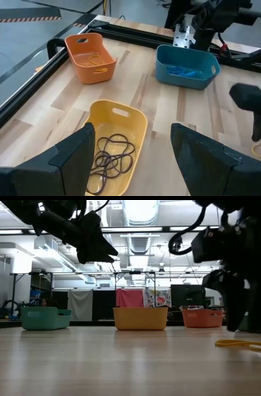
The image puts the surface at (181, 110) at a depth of 0.403 meters.
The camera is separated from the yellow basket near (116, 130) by 0.336 meters.
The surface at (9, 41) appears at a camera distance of 2.049 meters.
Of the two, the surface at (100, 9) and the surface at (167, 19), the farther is the surface at (100, 9).
